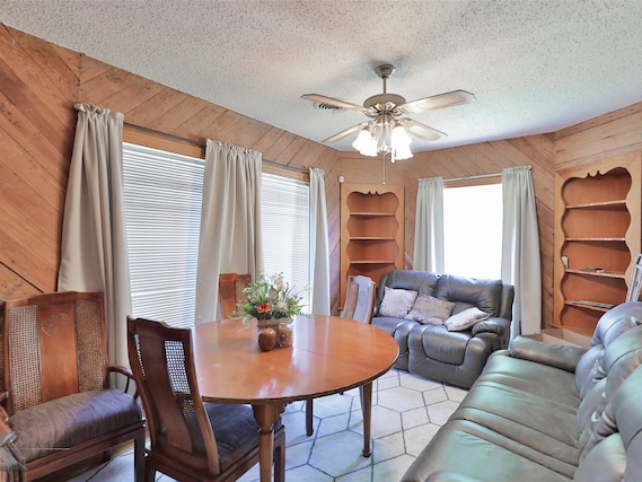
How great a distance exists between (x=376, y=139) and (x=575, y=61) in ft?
4.77

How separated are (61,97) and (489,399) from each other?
128 inches

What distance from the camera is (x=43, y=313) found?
203cm

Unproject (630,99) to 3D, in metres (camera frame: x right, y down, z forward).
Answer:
(2.69, -1.23, 2.81)

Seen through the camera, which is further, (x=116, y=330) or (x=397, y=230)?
(x=397, y=230)

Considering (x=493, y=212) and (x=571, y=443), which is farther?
(x=493, y=212)

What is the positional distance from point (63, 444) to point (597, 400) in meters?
2.53

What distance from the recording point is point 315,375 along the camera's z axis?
5.35ft

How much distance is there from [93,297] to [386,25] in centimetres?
245

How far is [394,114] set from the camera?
220 cm

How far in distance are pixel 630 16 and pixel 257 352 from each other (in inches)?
108

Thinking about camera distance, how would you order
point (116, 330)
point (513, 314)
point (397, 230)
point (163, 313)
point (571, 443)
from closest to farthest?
point (571, 443)
point (116, 330)
point (163, 313)
point (513, 314)
point (397, 230)

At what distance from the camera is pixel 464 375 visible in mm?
3105

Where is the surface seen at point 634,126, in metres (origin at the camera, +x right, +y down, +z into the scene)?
(2.80, -1.02, 2.89)

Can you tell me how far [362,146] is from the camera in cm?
229

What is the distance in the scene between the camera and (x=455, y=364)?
10.4 feet

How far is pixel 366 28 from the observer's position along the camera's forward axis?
1.90m

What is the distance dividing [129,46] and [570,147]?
416cm

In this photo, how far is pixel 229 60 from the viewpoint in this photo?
7.64ft

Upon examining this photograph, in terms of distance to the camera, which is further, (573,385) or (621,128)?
(621,128)

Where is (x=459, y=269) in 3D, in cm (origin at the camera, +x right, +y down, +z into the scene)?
(189, 38, 449)

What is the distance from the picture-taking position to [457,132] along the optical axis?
378cm

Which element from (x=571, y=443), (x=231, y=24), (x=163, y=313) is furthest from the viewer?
(x=163, y=313)
